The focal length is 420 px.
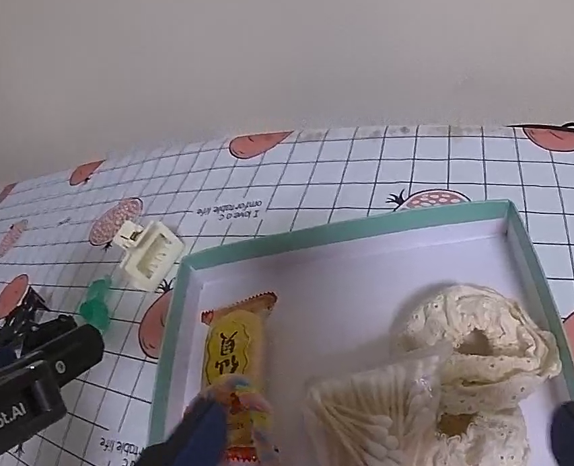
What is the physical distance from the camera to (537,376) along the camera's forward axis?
151 millimetres

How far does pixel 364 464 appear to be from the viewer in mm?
143

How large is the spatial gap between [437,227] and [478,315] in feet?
0.257

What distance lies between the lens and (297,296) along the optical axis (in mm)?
267

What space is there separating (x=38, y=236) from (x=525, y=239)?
21.39 inches

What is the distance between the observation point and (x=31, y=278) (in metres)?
0.424

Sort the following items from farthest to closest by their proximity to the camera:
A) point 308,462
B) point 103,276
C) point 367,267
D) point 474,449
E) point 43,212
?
point 43,212
point 103,276
point 367,267
point 308,462
point 474,449

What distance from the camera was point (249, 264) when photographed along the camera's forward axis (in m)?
0.287

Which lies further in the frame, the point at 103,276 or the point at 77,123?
the point at 77,123

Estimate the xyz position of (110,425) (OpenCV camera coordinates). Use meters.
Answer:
(-0.134, 0.129, 0.255)

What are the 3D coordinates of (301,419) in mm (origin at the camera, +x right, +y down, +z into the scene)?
(5, 101, 211)

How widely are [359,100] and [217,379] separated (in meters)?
0.325

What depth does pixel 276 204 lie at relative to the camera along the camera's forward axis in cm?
34.3

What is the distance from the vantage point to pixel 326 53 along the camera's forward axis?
1.293ft

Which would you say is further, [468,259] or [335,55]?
[335,55]

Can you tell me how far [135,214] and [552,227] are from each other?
38.0cm

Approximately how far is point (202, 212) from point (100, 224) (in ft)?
0.481

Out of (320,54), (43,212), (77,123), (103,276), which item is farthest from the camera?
(77,123)

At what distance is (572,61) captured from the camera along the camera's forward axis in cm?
29.6

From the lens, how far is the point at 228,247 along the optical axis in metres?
0.281

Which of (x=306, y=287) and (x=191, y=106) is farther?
(x=191, y=106)

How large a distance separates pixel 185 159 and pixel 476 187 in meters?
0.305

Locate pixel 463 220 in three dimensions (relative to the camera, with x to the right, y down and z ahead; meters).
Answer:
(0.111, -0.009, 0.246)
